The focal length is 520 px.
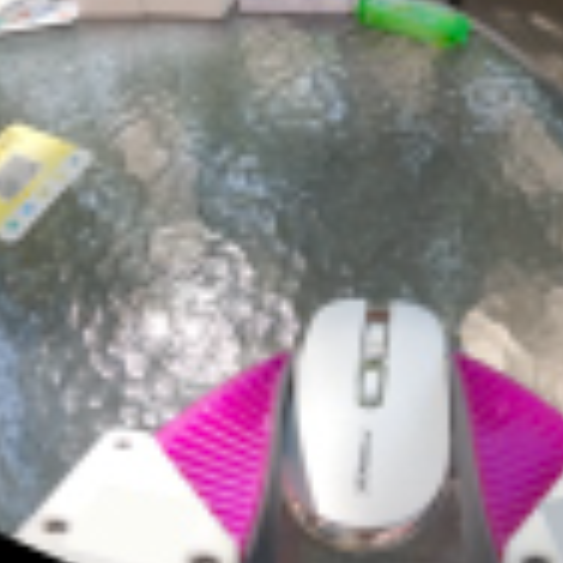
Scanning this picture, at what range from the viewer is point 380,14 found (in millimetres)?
368

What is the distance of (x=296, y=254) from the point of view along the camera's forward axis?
9.78 inches

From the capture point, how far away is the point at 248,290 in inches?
9.39

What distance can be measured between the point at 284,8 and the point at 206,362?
12.42 inches

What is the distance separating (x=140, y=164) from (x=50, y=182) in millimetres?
58

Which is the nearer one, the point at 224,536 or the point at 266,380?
the point at 224,536

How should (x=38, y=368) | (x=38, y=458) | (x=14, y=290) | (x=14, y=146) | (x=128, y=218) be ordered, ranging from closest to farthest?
1. (x=38, y=458)
2. (x=38, y=368)
3. (x=14, y=290)
4. (x=128, y=218)
5. (x=14, y=146)

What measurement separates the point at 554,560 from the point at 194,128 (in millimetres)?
296

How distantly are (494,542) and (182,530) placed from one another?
0.053 metres

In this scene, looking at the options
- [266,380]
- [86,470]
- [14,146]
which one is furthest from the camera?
[14,146]

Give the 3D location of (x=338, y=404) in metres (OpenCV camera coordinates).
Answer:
(0.014, 0.032, 0.132)

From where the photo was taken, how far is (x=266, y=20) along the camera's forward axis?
0.392m

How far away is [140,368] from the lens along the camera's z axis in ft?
0.713

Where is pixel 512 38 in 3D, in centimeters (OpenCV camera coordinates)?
(87.5, -91.0, 170.9)

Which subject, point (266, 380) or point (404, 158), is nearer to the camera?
point (266, 380)

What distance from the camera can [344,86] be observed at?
1.079 ft

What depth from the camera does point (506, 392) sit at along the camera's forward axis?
12.3 cm

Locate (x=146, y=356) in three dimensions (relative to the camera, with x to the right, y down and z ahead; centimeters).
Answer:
(-5.8, 3.4, 22.0)

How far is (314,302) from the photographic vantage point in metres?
0.232

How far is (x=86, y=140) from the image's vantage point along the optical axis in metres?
0.309

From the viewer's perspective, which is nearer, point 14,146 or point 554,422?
point 554,422

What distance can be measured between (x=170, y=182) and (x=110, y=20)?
0.237 metres

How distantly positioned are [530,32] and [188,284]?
2061 mm
